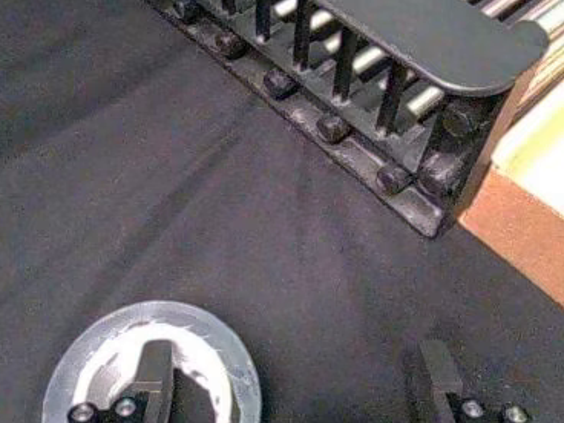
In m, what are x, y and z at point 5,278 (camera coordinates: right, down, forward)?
(-0.096, 0.023, 0.209)

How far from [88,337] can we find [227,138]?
0.328 feet

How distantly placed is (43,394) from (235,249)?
0.252 ft

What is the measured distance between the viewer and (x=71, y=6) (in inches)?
11.25

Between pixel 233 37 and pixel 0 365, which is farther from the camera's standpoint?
pixel 233 37

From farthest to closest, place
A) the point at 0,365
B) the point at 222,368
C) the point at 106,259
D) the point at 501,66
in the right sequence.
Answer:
the point at 106,259
the point at 0,365
the point at 222,368
the point at 501,66

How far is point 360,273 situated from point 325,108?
6.7cm

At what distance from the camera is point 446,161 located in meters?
0.20

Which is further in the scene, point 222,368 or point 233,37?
point 233,37

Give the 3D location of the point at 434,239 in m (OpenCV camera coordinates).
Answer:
(0.055, 0.010, 0.218)

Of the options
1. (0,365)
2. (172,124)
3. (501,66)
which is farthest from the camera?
(172,124)

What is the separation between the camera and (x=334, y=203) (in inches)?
8.96

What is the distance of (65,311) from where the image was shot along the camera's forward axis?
202mm

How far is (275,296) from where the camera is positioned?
20.7 centimetres

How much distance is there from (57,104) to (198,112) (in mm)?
60

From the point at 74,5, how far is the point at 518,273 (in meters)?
0.23

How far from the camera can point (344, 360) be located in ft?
0.64

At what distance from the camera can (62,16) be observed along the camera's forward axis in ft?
0.93

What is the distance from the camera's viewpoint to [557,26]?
0.17 meters

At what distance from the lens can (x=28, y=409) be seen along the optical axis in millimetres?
185

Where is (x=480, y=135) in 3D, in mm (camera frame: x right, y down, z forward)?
(57, -22, 174)

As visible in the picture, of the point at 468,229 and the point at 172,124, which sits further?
the point at 172,124

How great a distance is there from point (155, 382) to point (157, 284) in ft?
0.15
